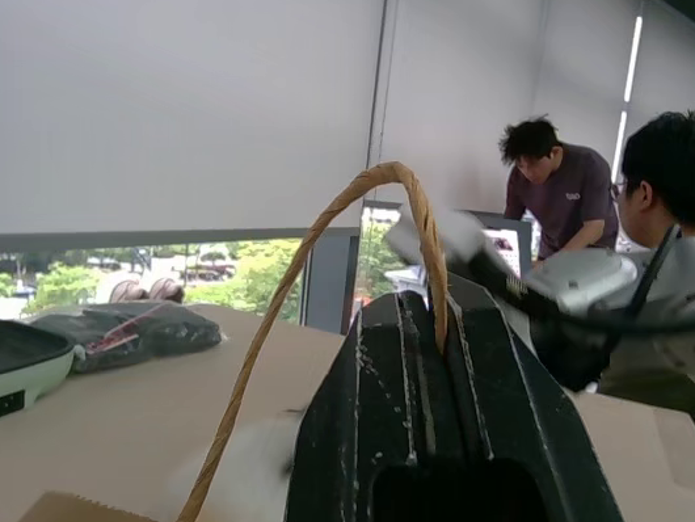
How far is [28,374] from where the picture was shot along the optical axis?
1.559 ft

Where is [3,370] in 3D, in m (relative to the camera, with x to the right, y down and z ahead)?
(-0.297, 0.095, 0.456)

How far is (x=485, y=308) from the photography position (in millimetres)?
75

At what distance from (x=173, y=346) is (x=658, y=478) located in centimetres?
54.2

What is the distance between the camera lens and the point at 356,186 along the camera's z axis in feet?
0.357

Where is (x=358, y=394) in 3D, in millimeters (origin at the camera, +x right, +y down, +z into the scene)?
(1, 16, 62)

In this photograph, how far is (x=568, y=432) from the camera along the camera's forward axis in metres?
0.059

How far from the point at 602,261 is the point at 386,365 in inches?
9.69

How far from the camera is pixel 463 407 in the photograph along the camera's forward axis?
0.061m

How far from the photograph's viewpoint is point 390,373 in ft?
0.214

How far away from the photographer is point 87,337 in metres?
0.564

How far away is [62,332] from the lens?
1.851ft

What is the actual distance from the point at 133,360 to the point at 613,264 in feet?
1.741

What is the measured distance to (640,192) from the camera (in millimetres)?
981

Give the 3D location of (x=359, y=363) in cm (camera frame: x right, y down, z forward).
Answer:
(0.2, 1.3, 6.7)

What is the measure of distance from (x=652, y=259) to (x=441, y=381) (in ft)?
0.815

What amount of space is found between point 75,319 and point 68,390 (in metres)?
0.108
